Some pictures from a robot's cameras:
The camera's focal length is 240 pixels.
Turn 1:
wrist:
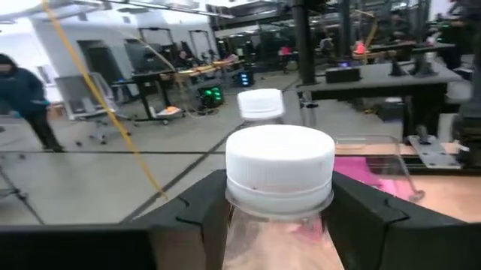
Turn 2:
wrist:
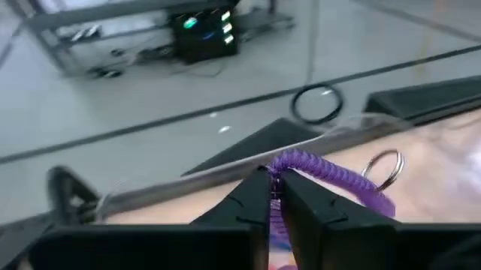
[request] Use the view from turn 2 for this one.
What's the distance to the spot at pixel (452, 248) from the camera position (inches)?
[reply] About 1.3 inches
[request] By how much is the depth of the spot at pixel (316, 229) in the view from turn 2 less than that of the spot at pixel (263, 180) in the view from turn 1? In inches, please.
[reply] 1.0 inches
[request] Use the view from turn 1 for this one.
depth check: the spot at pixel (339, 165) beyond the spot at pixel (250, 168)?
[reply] Yes
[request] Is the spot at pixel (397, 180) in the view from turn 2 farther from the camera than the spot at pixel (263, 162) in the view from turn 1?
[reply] Yes
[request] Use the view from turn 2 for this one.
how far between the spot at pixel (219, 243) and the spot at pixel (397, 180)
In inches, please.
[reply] About 14.2 inches
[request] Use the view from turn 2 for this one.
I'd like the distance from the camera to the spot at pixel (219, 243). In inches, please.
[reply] About 1.5 inches
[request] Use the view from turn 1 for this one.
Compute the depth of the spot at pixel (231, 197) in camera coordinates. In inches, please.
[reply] About 3.4 inches
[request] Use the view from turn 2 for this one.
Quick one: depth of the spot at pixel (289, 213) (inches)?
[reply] About 3.3 inches
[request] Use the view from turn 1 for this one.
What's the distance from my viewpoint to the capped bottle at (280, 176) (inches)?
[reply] About 3.1 inches
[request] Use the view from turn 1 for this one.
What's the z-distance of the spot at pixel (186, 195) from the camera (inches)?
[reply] About 3.1 inches
